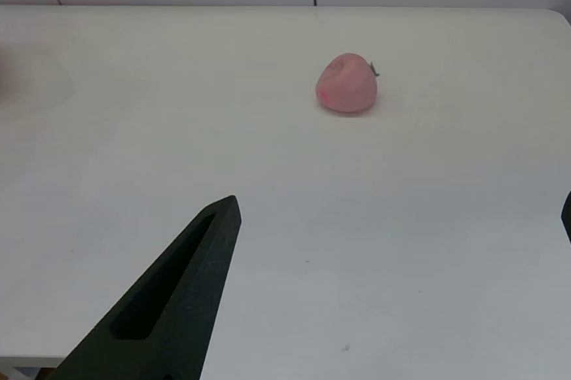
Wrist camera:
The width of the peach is 0.058 meters.
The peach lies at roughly 0.396 meters from the camera.
